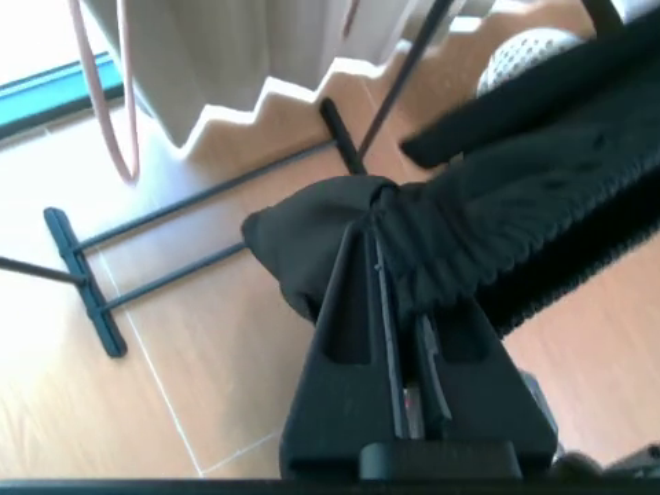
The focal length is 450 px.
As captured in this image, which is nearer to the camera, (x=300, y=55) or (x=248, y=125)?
(x=300, y=55)

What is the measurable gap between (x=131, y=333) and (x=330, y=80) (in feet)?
2.918

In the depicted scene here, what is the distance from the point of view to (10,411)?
1.115 meters

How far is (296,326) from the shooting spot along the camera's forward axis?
1231 millimetres

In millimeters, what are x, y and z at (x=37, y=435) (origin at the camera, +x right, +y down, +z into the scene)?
(-696, 449, 1115)

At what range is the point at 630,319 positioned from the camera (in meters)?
1.355

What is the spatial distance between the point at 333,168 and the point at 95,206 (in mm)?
634

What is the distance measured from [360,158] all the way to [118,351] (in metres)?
0.793

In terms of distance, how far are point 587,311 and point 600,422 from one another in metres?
0.330

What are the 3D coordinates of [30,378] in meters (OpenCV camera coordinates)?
(-0.722, 0.318, 1.131)

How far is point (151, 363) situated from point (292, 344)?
1.168 feet

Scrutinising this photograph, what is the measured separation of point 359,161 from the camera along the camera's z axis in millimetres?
1254

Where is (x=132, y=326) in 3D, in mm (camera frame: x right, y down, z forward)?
(-501, 201, 1179)

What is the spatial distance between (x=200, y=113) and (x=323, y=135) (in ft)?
1.117

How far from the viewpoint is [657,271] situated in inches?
54.78

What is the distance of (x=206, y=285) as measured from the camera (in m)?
1.216

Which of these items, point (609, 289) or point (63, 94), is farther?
point (609, 289)

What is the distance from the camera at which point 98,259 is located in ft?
3.900

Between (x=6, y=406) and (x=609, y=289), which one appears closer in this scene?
(x=6, y=406)

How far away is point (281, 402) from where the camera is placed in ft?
3.938

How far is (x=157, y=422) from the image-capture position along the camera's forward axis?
3.792ft
